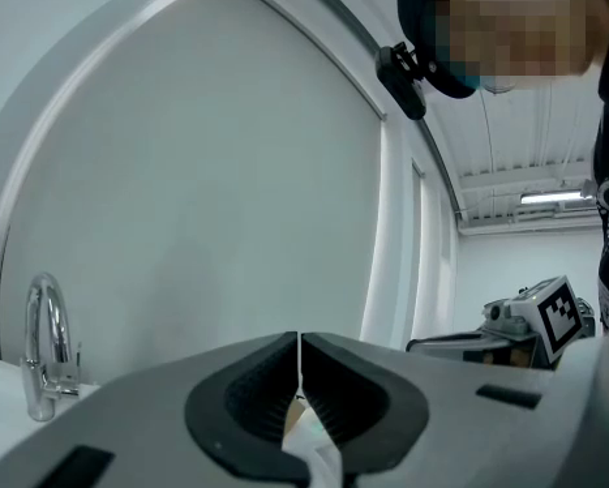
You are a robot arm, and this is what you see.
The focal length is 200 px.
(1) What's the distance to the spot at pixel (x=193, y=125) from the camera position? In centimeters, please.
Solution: 52.9 cm
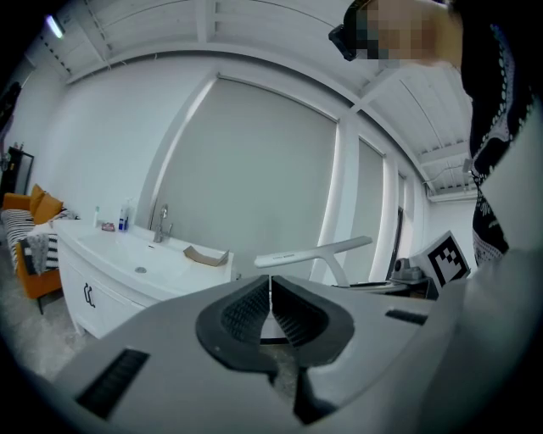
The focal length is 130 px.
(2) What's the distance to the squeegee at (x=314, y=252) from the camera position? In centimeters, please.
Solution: 21.3 cm
